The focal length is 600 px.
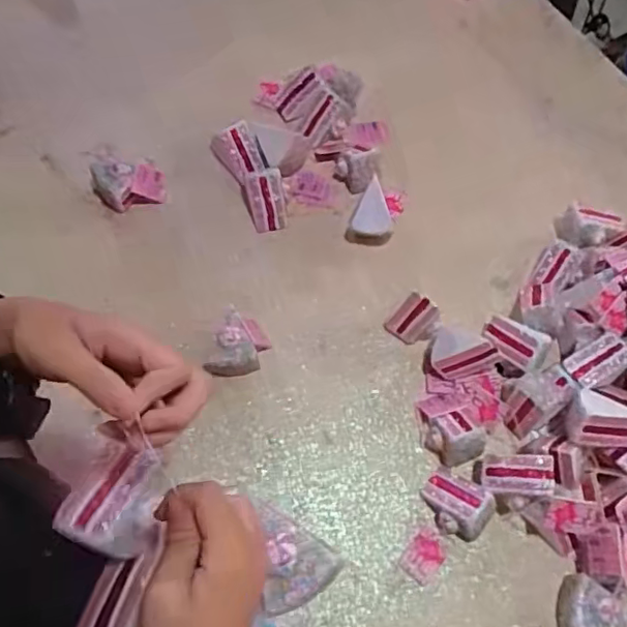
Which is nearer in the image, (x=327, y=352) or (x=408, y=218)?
(x=327, y=352)

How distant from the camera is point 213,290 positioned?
35.29 inches

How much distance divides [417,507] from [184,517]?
1.560 feet

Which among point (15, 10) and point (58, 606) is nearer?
point (58, 606)

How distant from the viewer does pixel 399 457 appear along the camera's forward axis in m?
0.784

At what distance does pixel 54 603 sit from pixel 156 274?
543mm

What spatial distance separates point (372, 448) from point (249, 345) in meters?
0.211

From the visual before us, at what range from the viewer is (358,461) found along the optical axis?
2.557ft

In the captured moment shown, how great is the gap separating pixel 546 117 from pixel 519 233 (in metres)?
0.237

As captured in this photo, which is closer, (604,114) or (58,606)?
(58,606)

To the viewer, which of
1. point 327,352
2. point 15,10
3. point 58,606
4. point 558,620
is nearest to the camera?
point 58,606

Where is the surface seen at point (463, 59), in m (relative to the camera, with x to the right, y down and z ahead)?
(0.276, -0.468, 1.094)

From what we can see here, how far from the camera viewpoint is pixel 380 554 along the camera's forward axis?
2.421 feet

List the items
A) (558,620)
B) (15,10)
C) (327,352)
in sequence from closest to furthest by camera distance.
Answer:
(558,620)
(327,352)
(15,10)

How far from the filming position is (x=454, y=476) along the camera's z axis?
0.767 metres

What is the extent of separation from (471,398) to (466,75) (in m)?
0.633

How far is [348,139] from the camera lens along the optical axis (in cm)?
98.1

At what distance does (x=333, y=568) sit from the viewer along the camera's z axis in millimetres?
457

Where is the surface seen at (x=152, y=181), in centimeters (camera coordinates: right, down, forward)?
(-23.4, -19.2, 88.8)

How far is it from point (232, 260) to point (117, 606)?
0.554 metres

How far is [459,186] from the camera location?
0.956 meters

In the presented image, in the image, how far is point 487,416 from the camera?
80.3 cm

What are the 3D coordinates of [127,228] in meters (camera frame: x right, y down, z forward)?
(-0.278, -0.128, 0.915)
